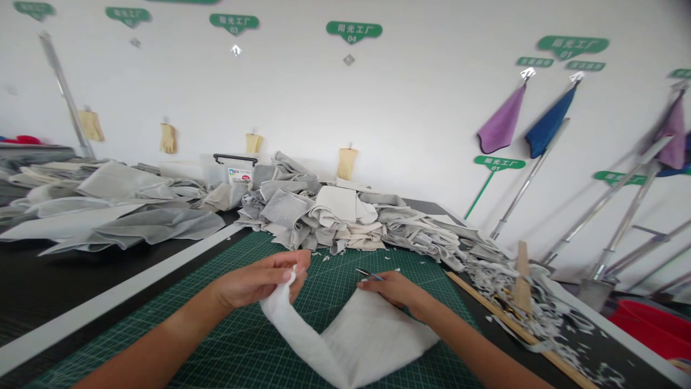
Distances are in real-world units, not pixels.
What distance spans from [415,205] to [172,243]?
130.5cm

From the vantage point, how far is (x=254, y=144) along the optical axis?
131.3cm

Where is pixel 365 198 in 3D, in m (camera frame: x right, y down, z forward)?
(0.081, 0.021, 0.689)

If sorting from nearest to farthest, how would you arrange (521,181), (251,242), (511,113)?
(251,242), (511,113), (521,181)

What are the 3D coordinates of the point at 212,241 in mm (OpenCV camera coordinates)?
(-399, 186, 493)

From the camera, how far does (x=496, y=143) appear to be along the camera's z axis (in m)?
1.067

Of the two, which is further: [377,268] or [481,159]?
[481,159]

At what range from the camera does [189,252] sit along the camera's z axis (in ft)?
1.424

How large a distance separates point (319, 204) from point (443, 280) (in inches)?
17.64

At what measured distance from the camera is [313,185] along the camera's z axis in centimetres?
72.4

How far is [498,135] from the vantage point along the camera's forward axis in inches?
41.44

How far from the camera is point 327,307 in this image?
335 mm

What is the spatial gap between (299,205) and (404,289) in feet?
1.260

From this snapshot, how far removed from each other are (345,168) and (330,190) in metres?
0.669

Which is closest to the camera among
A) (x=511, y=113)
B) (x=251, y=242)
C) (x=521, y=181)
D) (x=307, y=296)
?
(x=307, y=296)

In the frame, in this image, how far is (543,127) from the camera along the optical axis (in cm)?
101.4

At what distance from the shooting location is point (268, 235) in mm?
556

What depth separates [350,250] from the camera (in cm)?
53.0

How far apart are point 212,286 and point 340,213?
378 mm

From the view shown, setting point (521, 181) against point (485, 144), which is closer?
point (485, 144)

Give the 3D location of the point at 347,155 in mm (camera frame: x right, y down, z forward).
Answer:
(10, -384, 1242)

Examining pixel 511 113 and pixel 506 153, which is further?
pixel 506 153

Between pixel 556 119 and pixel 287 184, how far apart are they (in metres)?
1.582
